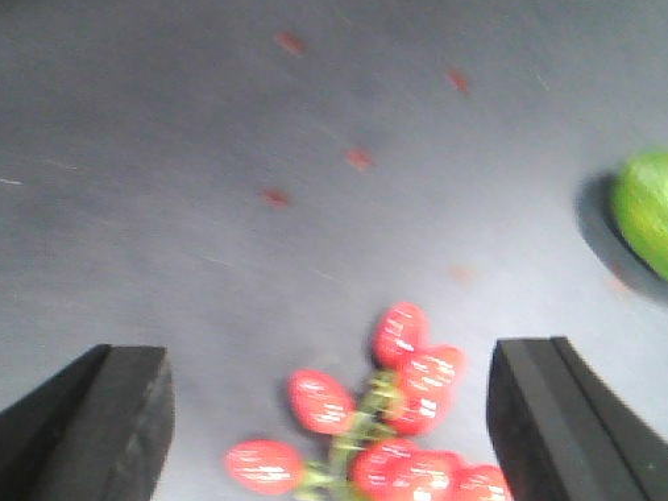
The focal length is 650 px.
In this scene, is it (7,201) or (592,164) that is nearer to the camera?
(7,201)

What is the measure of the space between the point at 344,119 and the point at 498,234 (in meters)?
0.099

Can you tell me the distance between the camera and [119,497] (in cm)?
8.4

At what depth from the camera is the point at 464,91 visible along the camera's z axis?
0.348 m

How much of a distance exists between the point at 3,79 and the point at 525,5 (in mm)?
285

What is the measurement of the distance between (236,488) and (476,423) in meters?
0.111

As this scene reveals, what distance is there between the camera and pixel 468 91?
0.348m

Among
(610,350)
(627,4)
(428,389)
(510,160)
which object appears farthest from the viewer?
(627,4)

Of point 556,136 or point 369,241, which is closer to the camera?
point 369,241

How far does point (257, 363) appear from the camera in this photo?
301 mm

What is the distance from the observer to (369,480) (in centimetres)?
26.8

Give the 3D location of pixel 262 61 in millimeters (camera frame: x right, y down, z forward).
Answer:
(-38, -101, 341)

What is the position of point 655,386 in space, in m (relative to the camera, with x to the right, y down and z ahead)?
(0.153, 0.064, 0.315)

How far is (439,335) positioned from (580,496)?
9.33 inches

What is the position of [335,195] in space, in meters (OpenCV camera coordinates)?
(0.001, -0.028, 0.325)

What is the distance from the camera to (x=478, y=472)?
0.858 feet

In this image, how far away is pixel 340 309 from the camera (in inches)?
12.25

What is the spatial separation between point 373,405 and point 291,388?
3.9 cm

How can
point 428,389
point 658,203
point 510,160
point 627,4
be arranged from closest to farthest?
point 428,389
point 658,203
point 510,160
point 627,4

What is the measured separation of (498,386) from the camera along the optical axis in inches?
4.25

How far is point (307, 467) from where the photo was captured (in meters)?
0.287

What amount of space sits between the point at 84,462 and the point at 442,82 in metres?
0.304

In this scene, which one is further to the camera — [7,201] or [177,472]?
[7,201]
